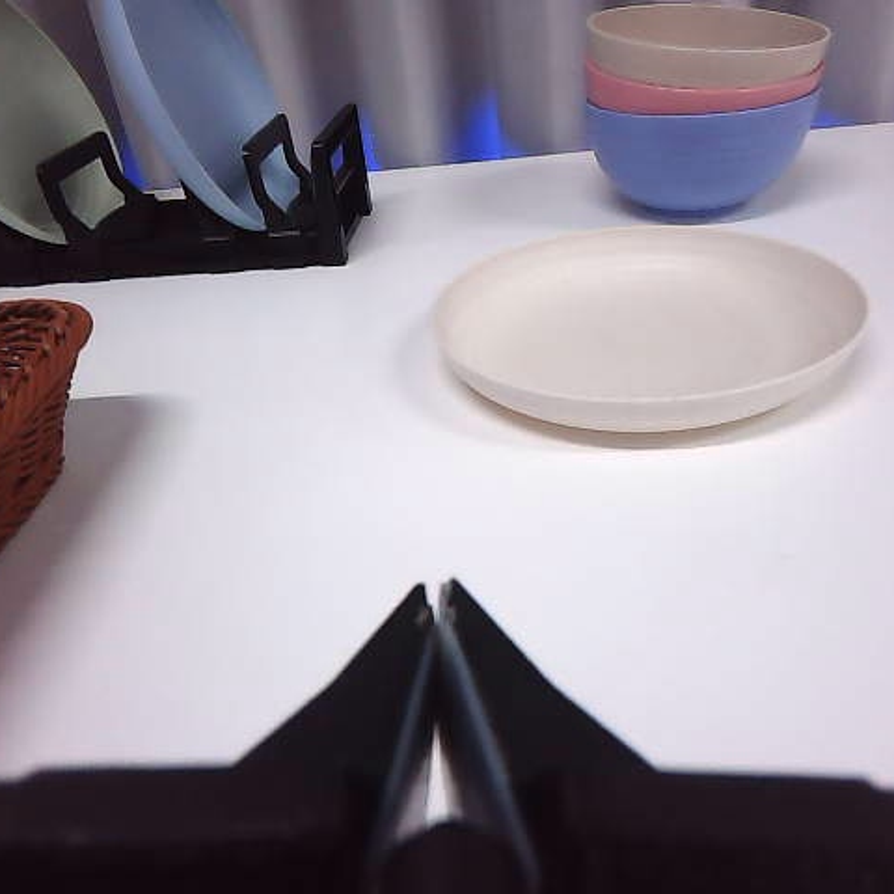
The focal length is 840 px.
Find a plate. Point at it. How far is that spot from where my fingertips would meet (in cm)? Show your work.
Where the fingertips would meet: at (444, 646), depth ≈ 12.3 cm
Plate: at (643, 326), depth ≈ 43.9 cm
Forward = object depth - fingertip depth = 43.9 - 12.3 = 31.6 cm
Right of the fingertips ≈ 10.7 cm
Down from the fingertips ≈ -9.1 cm
Straight-line distance = sqrt(forward^2 + right^2 + down^2) = sqrt(31.6^2 + 10.7^2 + (-9.1)^2) = 34.6 cm
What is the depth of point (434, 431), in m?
0.39
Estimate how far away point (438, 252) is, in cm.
57.7
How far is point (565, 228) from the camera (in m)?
0.59
